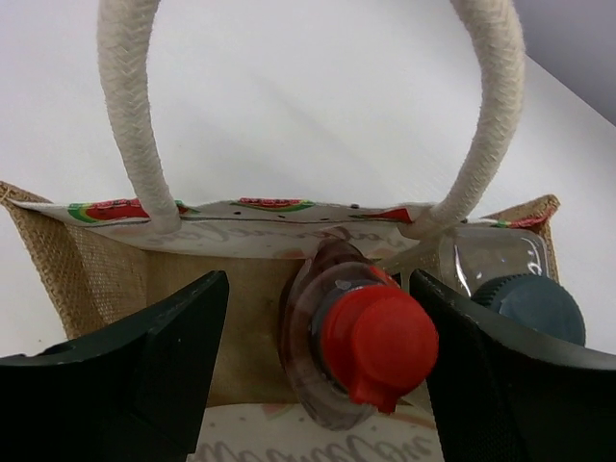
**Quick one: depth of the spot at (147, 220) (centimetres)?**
16 cm.

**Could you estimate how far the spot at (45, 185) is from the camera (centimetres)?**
28 cm.

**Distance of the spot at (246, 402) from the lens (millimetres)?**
265 mm.

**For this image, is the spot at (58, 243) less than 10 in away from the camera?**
Yes.

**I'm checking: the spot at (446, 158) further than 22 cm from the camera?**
Yes.

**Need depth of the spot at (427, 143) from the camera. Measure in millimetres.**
332 mm.

